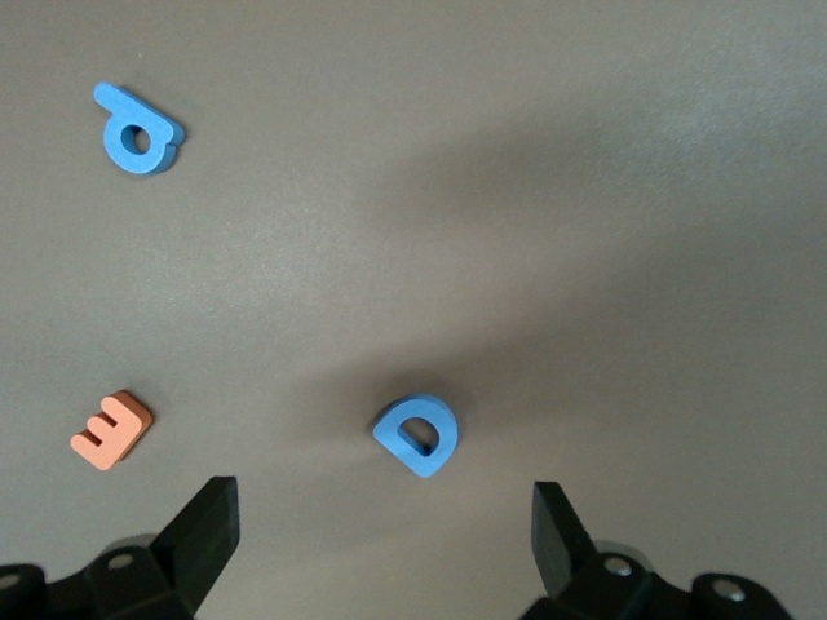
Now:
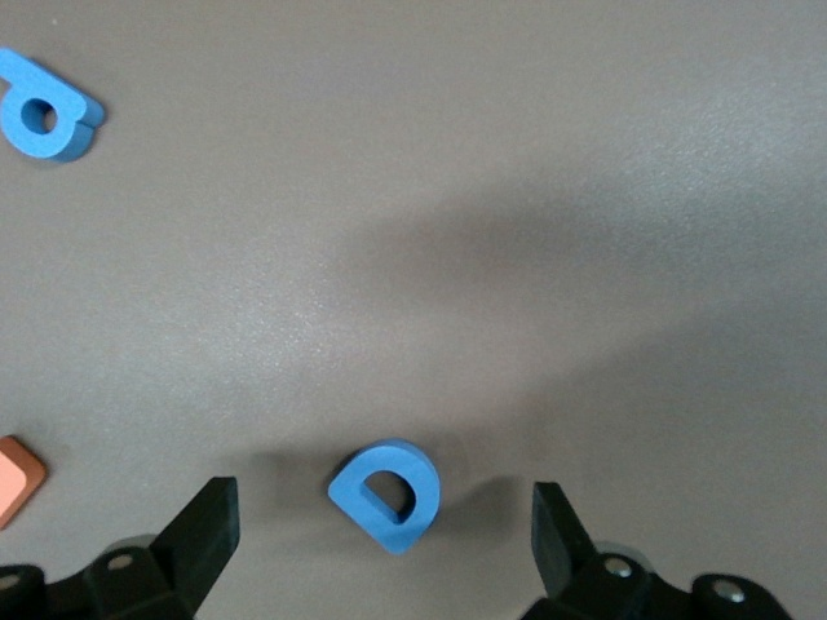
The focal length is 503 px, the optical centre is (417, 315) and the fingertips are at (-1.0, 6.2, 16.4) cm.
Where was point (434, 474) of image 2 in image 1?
[453, 420]
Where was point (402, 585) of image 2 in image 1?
[428, 499]
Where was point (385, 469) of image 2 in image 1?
[415, 416]
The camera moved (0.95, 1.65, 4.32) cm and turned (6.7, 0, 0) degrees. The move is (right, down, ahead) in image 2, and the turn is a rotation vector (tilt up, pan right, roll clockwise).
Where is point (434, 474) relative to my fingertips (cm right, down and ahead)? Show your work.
In image 1: (453, 420)
Lens distortion: small
Without the rotation = (453, 420) rotated by (-6.7, 0, 0) degrees = (454, 483)
Disparity in x = 454 − 434 = 20 px
Pixels from centre = 454 − 417 = 37 px
Depth = (focal length × move right − pixels from centre × move ahead) ÷ disparity = (503 × 0.95 − 37 × 4.32) ÷ 20 = (477.85 − 159.84) ÷ 20 = 318.01 ÷ 20 = 15.9 cm
Right of the camera = (x − centre x) × depth ÷ focal length = (434 − 417) × 15.9 ÷ 503 = 0.5 cm
Down from the camera = (y − centre y) × depth ÷ focal length = (474 − 315) × 15.9 ÷ 503 = 5.0 cm
Offset = (right, down, depth) − fingertips = (0.5, 5.0, 15.9) − (-1.0, 6.2, 16.4) = (1.5, -1.2, -0.5) cm
Between the fingers? maybe
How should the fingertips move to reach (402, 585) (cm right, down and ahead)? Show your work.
In image 1: (428, 499)
Lens distortion: small
Without the rotation = (428, 499) rotated by (-6.7, 0, 0) degrees = (429, 569)
Disparity in x = 429 − 402 = 27 px
Pixels from centre = 429 − 417 = 12 px
Depth = (focal length × move right − pixels from centre × move ahead) ÷ disparity = (503 × 0.95 − 12 × 4.32) ÷ 27 = (477.85 − 51.84) ÷ 27 = 426.01 ÷ 27 = 15.8 cm
Right of the camera = (x − centre x) × depth ÷ focal length = (402 − 417) × 15.8 ÷ 503 = -0.5 cm
Down from the camera = (y − centre y) × depth ÷ focal length = (585 − 315) × 15.8 ÷ 503 = 8.5 cm
Offset = (right, down, depth) − fingertips = (-0.5, 8.5, 15.8) − (-1.0, 6.2, 16.4) = (0.5, 2.3, -0.6) cm
Between the fingers? no
